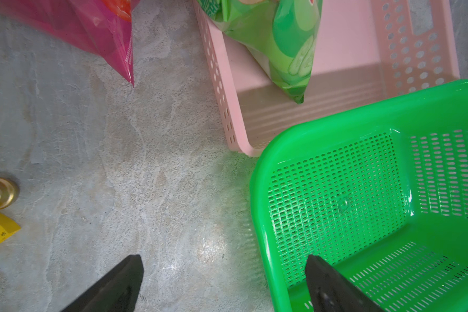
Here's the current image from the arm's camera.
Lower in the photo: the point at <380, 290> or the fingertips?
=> The point at <380, 290>
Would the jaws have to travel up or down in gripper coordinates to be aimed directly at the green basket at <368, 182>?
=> down
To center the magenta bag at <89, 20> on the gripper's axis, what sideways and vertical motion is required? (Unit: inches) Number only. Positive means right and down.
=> -3.9, -4.5
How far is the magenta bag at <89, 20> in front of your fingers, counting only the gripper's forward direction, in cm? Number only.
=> 9.5
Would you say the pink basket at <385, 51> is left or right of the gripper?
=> right
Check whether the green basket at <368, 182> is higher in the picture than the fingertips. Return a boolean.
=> True
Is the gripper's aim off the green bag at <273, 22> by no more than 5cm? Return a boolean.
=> False
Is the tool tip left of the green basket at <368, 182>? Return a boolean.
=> True
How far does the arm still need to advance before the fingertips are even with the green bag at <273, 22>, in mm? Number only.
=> 94
